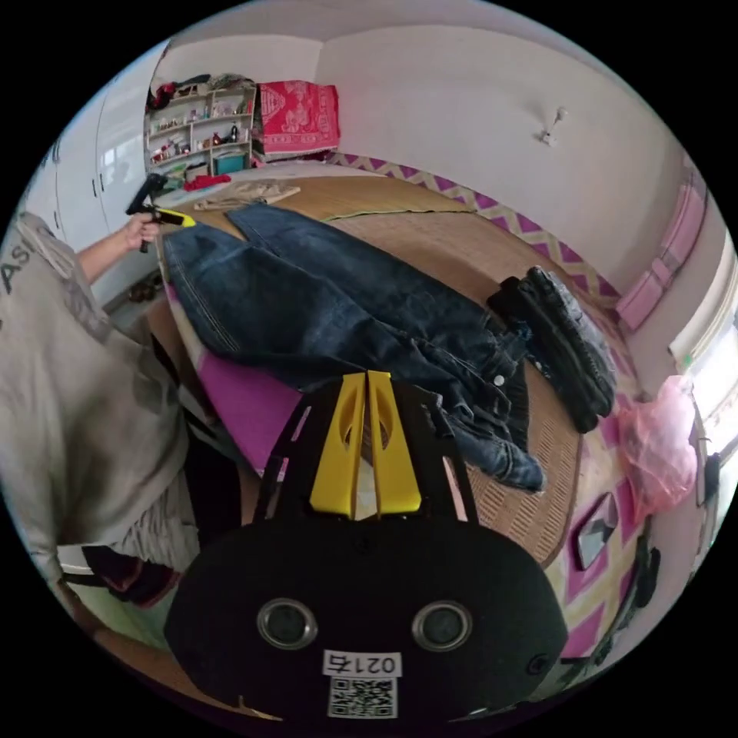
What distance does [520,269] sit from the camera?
1.34 m

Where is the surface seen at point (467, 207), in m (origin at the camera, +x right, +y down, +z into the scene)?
(1.175, -2.025, 2.020)

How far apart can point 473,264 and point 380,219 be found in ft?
2.19

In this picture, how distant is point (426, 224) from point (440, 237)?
18.9 centimetres

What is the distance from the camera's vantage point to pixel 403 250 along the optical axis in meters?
1.02

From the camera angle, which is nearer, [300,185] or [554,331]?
[554,331]

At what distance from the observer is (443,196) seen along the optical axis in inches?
82.38

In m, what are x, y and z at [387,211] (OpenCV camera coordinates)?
(0.116, -1.182, 1.323)

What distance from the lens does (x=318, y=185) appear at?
1.54m

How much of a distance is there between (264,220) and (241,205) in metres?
0.43

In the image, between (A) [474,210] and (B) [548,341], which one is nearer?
(B) [548,341]

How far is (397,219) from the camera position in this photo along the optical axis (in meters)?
1.27

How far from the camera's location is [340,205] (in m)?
1.25

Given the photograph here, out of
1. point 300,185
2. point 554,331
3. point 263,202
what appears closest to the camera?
point 554,331

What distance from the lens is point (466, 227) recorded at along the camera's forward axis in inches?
60.56

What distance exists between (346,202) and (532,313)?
4.798 feet

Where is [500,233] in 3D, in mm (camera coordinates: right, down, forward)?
(1370, -1493, 1777)

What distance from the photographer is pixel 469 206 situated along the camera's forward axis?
2.01 metres

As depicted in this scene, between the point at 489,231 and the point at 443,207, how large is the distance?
0.53 m

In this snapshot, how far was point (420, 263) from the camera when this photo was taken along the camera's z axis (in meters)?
0.98

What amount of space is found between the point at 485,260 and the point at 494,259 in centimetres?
15.9

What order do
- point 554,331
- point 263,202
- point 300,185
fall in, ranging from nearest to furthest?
point 554,331, point 263,202, point 300,185
